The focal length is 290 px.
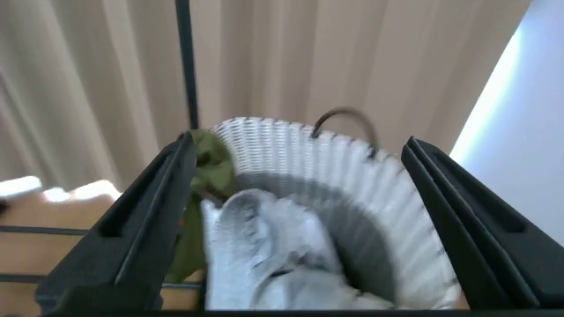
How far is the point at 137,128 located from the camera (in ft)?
2.843

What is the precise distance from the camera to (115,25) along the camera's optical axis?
2.259 ft

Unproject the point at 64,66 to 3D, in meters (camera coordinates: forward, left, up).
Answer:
(0.724, 0.550, 0.242)

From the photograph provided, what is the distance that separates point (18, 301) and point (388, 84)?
3.596 feet

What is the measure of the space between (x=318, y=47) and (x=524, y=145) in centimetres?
57.2

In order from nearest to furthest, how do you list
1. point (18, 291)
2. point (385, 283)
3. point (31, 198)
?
point (385, 283) < point (18, 291) < point (31, 198)

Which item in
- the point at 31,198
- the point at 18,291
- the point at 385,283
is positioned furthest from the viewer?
the point at 31,198

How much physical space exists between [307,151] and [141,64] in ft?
1.624

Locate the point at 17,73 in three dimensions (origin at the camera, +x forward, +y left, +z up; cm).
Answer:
(71.2, 66.0, 22.0)

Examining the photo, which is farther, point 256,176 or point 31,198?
point 31,198

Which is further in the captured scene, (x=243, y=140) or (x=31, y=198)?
(x=31, y=198)

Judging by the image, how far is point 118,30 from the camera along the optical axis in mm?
694

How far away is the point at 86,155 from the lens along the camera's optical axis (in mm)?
910

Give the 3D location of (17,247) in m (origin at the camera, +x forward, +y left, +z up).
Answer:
(0.780, 0.721, -0.238)

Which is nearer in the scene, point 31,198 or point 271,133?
point 271,133

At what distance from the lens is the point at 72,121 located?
2.725ft

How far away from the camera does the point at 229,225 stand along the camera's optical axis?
0.368 meters

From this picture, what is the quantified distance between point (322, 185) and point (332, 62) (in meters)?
0.365

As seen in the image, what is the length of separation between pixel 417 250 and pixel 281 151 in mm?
340

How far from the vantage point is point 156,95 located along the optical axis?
797mm

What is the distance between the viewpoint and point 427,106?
2.758 ft

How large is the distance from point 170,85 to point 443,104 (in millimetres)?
774

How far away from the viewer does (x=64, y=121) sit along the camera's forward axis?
2.703 ft
